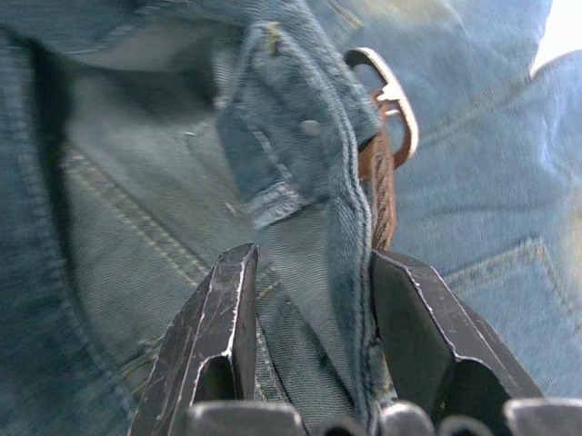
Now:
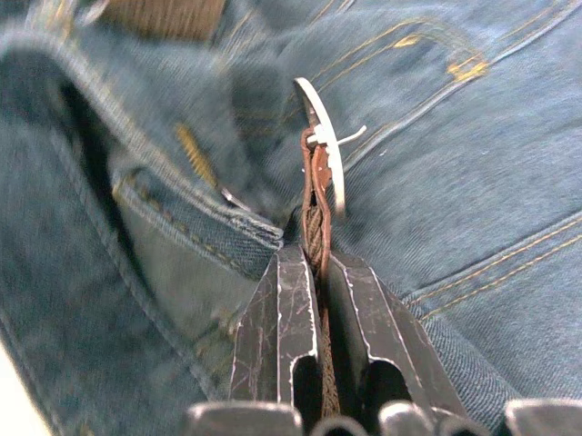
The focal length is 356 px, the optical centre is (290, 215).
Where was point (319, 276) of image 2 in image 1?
on the gripper
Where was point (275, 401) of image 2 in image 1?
on the gripper
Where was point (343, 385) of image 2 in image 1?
on the gripper
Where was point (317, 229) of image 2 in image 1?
moved
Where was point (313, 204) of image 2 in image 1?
moved
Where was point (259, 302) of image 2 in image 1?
on the gripper
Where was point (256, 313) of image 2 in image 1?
on the gripper
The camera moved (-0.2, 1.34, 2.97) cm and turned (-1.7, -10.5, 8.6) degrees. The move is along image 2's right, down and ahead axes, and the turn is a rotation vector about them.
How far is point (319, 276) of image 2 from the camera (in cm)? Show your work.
Same point in image 1: it moves with the camera, so can't triangulate
Estimated depth ≈ 8.7 cm
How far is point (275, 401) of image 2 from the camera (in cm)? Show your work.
Same point in image 1: it moves with the camera, so can't triangulate
Estimated depth ≈ 5.2 cm
